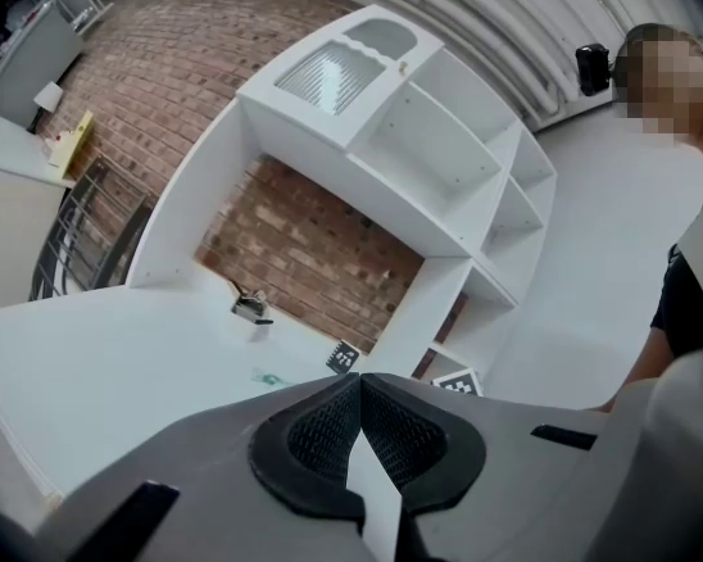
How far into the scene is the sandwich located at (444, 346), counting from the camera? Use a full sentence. I don't see a sandwich.
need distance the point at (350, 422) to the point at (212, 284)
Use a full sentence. The real-world distance between the point at (350, 422) and the point at (212, 284) is approximately 624 mm.
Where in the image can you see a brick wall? (313, 248)
